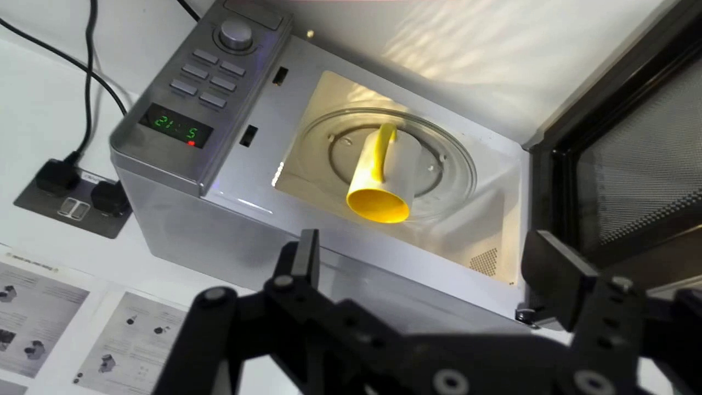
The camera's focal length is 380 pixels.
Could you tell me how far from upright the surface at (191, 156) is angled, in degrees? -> 2
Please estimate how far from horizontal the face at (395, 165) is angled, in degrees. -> 88
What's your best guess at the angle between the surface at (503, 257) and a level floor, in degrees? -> 87
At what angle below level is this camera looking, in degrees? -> 31
